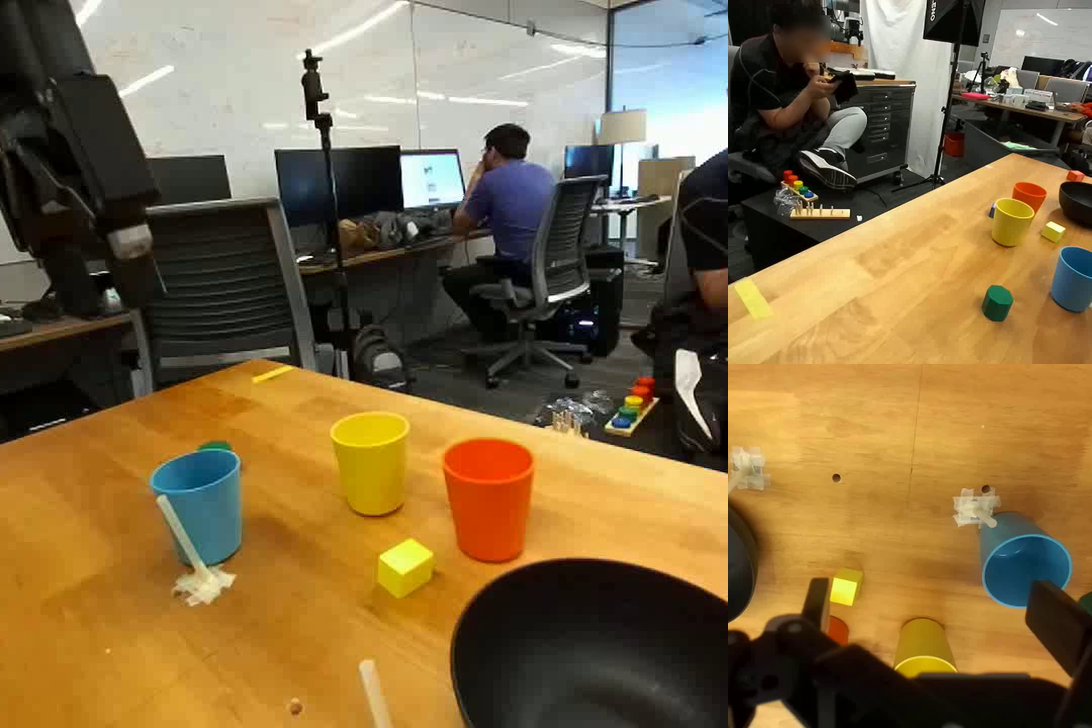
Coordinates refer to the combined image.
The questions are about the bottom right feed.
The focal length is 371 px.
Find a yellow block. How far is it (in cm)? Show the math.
Pixel: (846, 586)
Endpoints: (842, 605), (849, 568)
Span in pixels = sqrt((849 - 842)**2 + (605 - 568)**2) = 38 px
Physical span ~ 4.4 cm
Depth = focal length * physical span / span in pixels = 371 * 4.4 / 38 = 43.0 cm
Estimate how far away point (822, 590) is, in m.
0.14
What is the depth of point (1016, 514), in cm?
38.9
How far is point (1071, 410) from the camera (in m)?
0.35
